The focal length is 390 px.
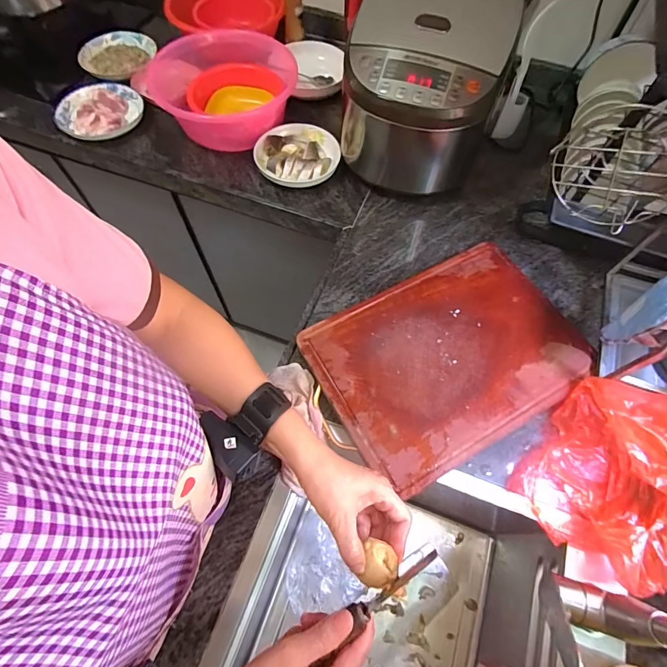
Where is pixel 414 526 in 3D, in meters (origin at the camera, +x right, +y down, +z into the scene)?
(0.140, 0.333, 0.665)

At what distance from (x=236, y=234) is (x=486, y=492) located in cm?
76.8

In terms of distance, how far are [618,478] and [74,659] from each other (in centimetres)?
62.4

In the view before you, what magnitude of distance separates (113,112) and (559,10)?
94.2 cm

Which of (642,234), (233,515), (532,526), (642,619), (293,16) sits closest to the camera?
(642,619)

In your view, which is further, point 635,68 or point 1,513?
point 635,68

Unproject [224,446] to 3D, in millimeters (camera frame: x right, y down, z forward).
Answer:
(-100, 104, 354)

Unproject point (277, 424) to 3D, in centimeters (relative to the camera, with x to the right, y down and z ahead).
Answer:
(-5.3, 8.7, 37.0)

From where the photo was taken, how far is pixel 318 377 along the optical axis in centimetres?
56.6

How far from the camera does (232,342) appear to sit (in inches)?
15.98

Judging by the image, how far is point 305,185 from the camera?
73.5cm

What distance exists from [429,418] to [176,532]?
0.344 metres

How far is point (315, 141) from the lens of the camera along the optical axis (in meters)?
0.790

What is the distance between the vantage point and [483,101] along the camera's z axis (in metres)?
0.590

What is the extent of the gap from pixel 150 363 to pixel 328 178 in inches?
22.81

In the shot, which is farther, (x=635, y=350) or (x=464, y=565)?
(x=464, y=565)

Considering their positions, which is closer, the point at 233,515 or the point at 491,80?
the point at 233,515

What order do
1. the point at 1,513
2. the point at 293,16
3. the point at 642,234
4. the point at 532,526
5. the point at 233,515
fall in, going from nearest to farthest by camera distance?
the point at 1,513, the point at 233,515, the point at 642,234, the point at 532,526, the point at 293,16

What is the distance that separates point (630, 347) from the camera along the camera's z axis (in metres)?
0.550

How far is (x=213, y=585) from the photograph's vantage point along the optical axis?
0.474 meters

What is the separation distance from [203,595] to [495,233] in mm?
738

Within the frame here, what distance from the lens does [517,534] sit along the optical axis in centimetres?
65.6

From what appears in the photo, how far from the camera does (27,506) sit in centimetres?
15.5
